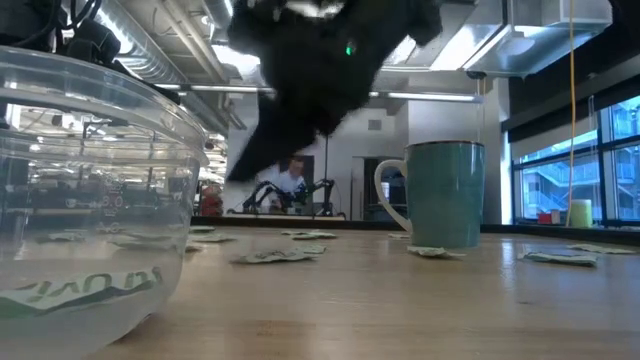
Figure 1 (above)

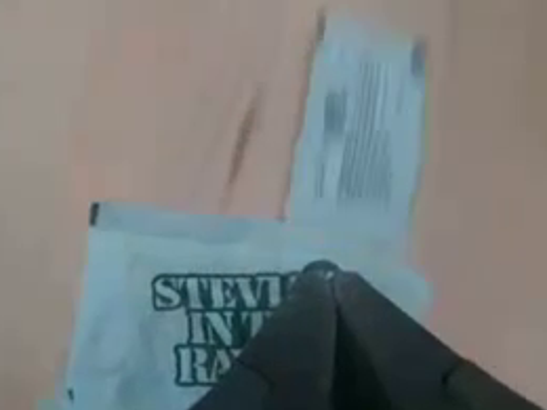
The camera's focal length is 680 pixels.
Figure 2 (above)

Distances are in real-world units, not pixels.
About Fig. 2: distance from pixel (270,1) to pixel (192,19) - 2.3 cm
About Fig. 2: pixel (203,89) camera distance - 18.1 cm
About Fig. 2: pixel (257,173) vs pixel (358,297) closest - Pixel (358,297)
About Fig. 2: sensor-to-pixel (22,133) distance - 16.9 cm
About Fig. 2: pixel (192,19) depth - 18.7 cm
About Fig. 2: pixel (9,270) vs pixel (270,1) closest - Pixel (9,270)
